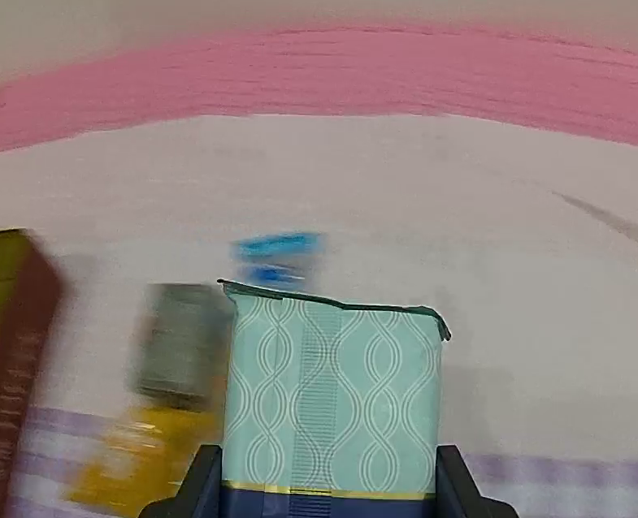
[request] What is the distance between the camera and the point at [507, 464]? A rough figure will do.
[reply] Its depth is about 196 mm.
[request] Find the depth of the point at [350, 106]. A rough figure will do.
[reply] The camera is 375 mm from the point at [350, 106].
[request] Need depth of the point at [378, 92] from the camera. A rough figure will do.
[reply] Roughly 384 mm from the viewpoint.
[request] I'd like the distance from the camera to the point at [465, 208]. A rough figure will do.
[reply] 294 mm from the camera.
